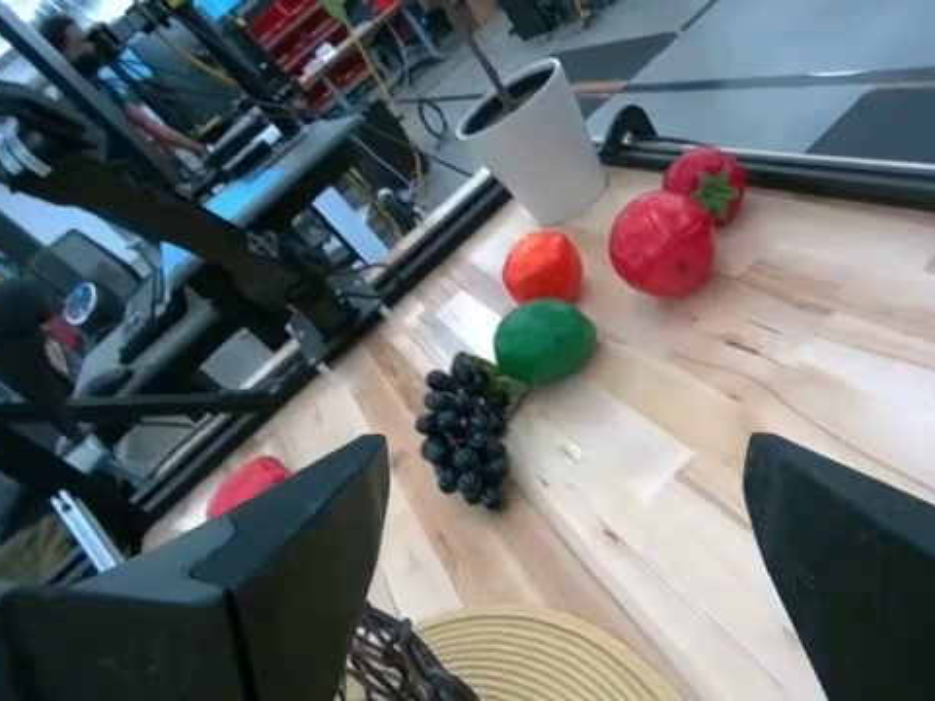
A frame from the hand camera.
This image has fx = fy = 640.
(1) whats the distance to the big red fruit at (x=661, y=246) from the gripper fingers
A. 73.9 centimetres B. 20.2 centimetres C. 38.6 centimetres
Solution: C. 38.6 centimetres
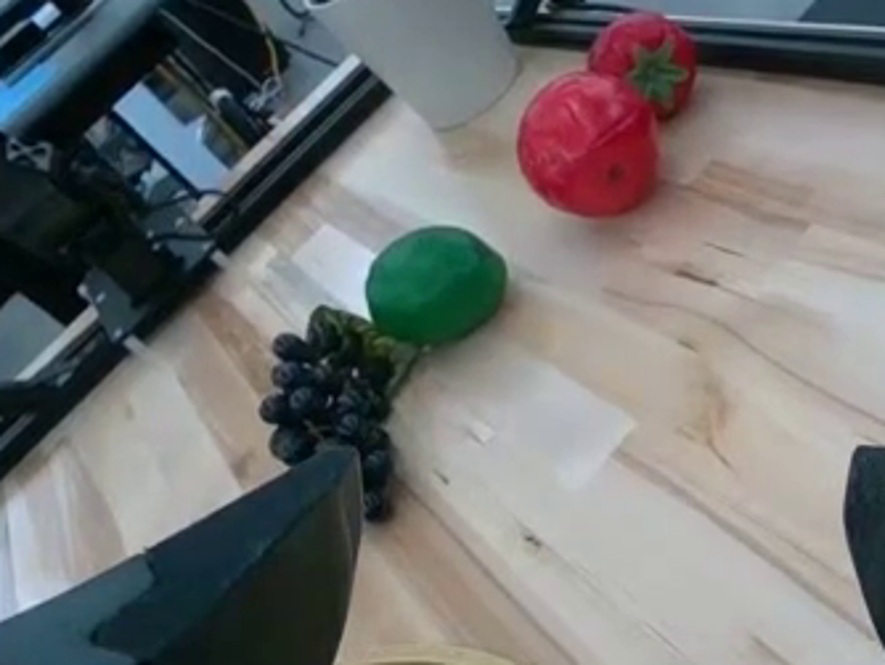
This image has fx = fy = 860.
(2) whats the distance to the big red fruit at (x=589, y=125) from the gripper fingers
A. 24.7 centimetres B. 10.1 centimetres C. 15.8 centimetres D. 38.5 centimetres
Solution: D. 38.5 centimetres
